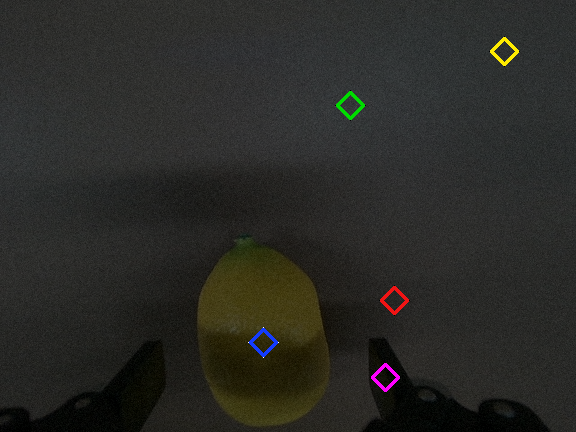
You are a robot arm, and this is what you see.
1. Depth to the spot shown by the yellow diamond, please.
I'd say 6.7 in.
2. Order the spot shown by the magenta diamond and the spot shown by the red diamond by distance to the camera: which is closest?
Going with the spot shown by the magenta diamond.
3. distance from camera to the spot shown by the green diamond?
It's 7.0 in away.
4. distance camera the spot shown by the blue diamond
It's roughly 5.5 in from the lens.
